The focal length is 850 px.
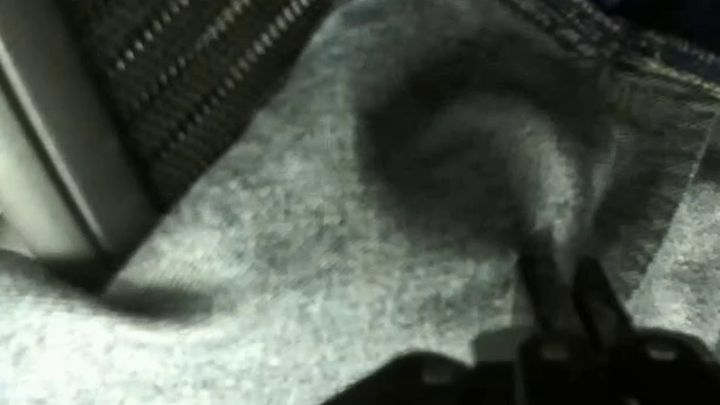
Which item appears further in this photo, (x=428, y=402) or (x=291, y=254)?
(x=291, y=254)

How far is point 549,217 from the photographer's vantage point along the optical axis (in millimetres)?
164

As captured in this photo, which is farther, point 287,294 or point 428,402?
point 287,294

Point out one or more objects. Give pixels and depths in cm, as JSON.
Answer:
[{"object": "denim jacket", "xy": [302, 274], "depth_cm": 15.4}]

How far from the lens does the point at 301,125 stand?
0.158m

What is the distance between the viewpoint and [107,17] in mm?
147

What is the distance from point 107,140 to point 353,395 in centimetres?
7.1

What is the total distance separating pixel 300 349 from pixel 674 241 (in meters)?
0.094

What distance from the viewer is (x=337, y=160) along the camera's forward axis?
156 millimetres

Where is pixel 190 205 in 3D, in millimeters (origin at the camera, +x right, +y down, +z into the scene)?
(-31, 1, 157)

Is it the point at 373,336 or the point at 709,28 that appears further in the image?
the point at 709,28

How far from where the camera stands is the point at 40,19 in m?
0.140

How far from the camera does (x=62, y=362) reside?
6.27 inches

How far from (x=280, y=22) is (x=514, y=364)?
3.48 inches

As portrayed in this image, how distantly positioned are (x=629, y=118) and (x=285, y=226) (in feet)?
0.281

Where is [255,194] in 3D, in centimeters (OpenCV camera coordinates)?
(-1.9, -0.1, 15.5)

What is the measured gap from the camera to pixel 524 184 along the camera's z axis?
0.537ft

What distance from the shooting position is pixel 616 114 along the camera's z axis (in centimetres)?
18.8
